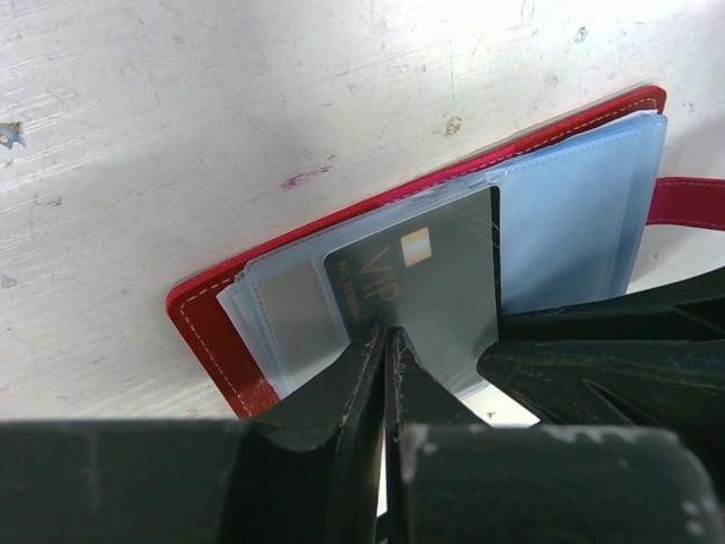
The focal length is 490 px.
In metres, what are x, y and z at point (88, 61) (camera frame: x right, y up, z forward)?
(-0.047, 0.036, 0.089)

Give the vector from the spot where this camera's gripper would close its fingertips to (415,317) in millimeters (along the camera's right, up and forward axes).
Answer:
(10, 4, 6)

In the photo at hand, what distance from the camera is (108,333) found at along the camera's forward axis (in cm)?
12.1

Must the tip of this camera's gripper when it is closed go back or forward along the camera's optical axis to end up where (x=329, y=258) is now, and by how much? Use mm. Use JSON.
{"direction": "back", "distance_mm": 19}

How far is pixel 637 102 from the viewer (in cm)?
14.8

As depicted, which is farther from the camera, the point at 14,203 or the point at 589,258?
the point at 589,258

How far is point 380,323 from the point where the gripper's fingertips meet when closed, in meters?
0.004

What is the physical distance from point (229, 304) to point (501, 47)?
94 mm

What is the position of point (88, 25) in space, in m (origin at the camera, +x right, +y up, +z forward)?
(-0.045, 0.041, 0.086)

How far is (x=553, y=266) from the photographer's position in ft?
0.562

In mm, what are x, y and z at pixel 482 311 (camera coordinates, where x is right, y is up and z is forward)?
(42, -14, 167)

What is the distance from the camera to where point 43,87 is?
8.8 centimetres

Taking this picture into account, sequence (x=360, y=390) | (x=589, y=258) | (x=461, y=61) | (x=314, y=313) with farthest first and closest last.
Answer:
(x=589, y=258), (x=314, y=313), (x=461, y=61), (x=360, y=390)

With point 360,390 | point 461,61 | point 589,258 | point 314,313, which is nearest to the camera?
point 360,390

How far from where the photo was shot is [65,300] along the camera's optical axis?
0.112 m

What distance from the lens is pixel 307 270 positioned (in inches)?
5.11

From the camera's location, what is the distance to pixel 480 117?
0.425 ft

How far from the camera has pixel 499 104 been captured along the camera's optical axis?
0.426ft

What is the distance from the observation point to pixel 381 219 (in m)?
0.131

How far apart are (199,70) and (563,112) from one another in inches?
4.00

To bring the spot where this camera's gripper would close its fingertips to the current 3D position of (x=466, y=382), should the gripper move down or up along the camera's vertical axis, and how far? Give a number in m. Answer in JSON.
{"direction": "down", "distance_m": 0.024}

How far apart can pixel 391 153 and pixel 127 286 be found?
7.0cm

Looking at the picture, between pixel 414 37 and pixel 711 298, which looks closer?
pixel 414 37

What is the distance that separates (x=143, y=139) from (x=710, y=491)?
0.104 metres

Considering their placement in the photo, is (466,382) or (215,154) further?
(466,382)

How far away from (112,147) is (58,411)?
0.072 metres
